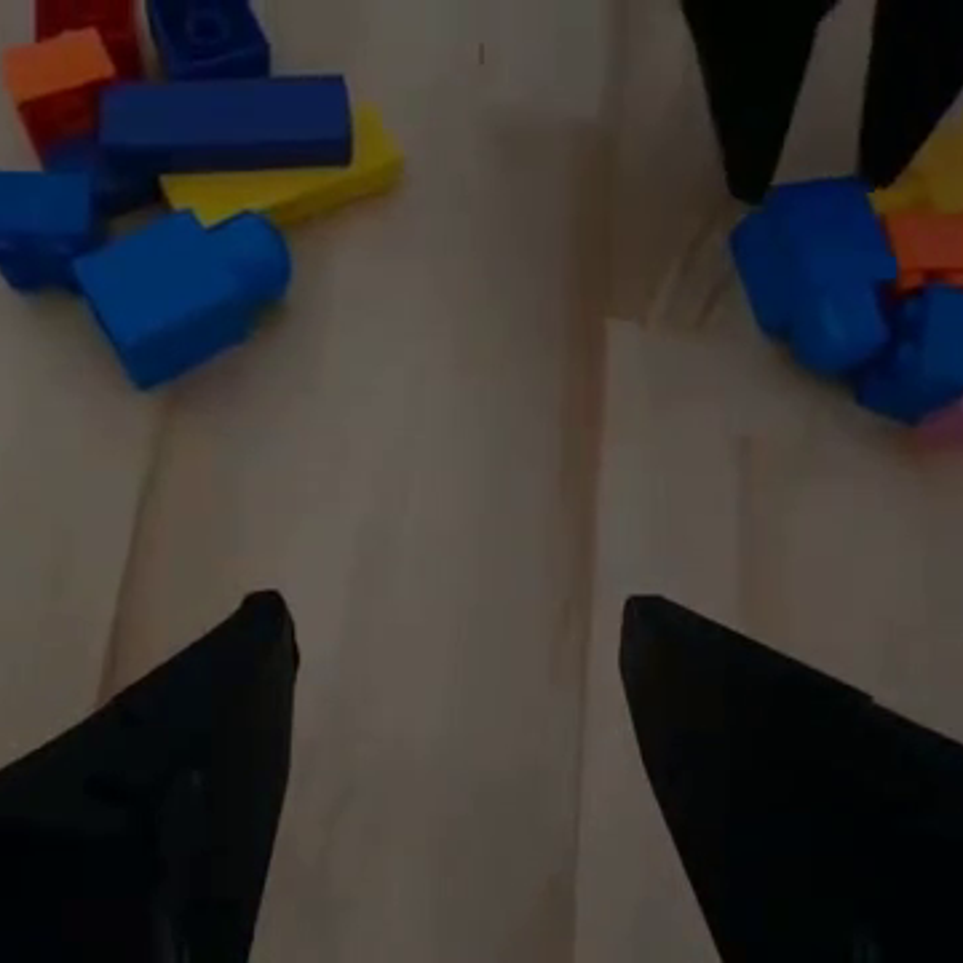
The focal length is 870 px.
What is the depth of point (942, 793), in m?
0.060
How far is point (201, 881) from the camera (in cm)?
7.1
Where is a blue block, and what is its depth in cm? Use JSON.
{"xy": [188, 124], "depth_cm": 26.6}
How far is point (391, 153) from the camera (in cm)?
28.7
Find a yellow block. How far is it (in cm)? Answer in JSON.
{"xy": [290, 196], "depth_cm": 27.6}
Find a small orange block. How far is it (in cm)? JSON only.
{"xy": [57, 68], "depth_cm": 26.2}
